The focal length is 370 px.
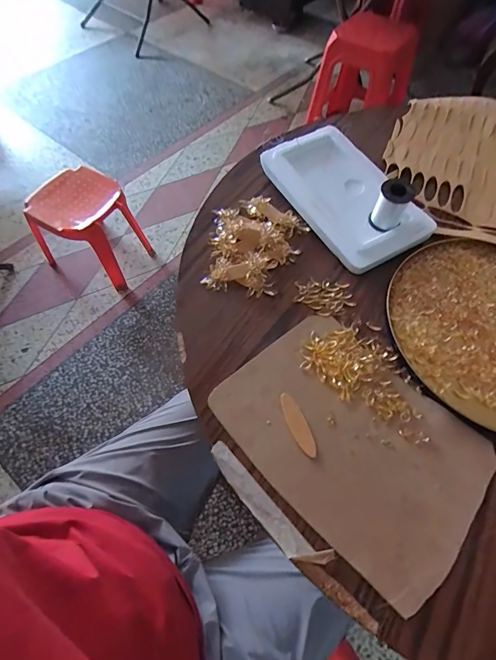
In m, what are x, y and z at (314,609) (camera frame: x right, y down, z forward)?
(0.083, 0.348, 0.456)

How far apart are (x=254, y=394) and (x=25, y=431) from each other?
1.01m

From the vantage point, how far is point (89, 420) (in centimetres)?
114.4

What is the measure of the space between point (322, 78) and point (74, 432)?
1.71 metres

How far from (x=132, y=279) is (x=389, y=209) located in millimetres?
1138

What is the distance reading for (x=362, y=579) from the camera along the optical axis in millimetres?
324

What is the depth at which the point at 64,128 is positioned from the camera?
202.4cm

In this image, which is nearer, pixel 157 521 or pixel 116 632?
pixel 116 632

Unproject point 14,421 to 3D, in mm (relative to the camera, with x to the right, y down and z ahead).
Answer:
(-722, 283, 1138)

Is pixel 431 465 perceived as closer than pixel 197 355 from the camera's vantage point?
Yes

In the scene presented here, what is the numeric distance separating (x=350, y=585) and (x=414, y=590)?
0.177 ft

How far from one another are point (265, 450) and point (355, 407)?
110 mm

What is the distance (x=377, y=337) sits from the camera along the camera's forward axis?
1.470 ft

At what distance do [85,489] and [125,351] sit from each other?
0.85 meters

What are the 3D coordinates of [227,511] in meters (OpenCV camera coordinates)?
(-0.056, 0.501, 1.013)

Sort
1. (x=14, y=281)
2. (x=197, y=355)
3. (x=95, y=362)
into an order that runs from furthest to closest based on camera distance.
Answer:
1. (x=14, y=281)
2. (x=95, y=362)
3. (x=197, y=355)

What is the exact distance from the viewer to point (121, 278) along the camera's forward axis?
4.560 ft

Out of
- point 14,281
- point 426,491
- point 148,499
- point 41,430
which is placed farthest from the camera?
point 14,281

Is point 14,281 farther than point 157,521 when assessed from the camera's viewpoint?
Yes

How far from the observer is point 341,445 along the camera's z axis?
385mm

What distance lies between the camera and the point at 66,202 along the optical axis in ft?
4.26

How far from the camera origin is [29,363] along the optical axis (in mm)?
1238

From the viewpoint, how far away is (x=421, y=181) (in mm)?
591
